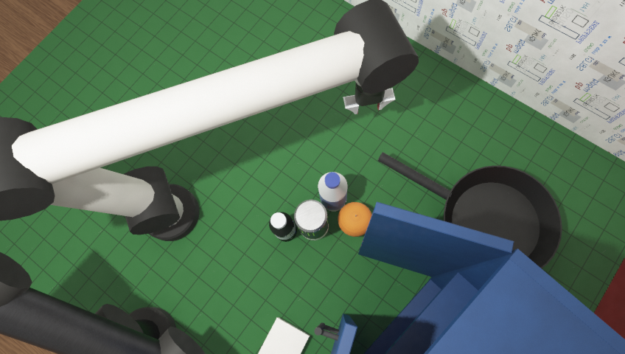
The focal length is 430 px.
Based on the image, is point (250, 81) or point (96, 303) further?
point (96, 303)

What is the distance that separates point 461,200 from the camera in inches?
37.86

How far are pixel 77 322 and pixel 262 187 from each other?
0.474 m

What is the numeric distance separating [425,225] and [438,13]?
2.068ft

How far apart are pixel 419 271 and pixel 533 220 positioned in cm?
27.9

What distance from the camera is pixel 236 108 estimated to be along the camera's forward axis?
61.1 cm

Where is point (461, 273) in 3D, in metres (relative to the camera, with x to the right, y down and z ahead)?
(0.236, 0.153, 0.686)

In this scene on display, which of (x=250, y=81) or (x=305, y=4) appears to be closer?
(x=250, y=81)

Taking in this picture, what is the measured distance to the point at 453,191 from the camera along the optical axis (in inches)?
36.76

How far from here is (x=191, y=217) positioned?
95.8cm

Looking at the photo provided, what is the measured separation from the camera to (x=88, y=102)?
3.589 ft

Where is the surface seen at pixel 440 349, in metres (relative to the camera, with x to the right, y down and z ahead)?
(0.137, 0.185, 0.463)

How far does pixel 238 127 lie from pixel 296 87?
1.475 ft

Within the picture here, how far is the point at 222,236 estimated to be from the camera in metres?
0.977

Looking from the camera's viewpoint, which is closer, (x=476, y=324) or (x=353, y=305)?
(x=476, y=324)

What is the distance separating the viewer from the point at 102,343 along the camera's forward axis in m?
0.645

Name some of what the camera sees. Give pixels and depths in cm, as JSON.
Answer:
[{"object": "pan", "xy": [498, 206], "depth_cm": 95.3}, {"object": "can", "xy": [312, 219], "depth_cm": 85.1}, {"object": "bottle", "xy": [333, 191], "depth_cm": 85.4}]

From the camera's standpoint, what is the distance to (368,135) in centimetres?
102.3
